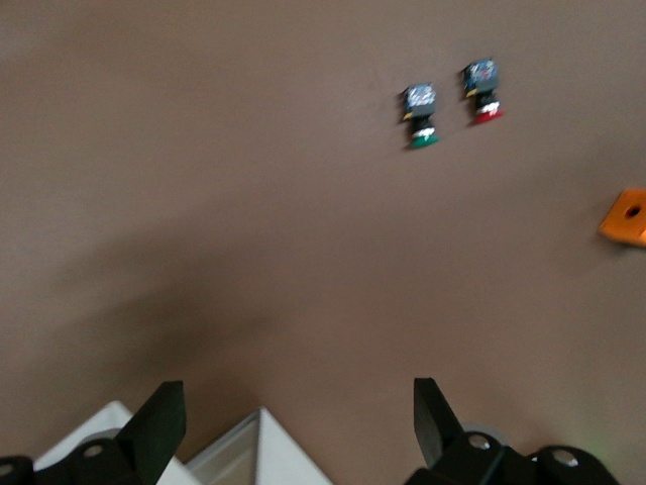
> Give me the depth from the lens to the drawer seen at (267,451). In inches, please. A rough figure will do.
20 inches
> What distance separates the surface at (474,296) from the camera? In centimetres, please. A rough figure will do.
60 centimetres
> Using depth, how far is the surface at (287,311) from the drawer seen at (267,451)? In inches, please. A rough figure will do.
7 inches
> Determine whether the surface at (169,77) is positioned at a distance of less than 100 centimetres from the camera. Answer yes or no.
Yes
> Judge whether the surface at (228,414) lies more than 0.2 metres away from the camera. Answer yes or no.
Yes
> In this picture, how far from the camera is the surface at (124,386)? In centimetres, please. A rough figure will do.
56 centimetres
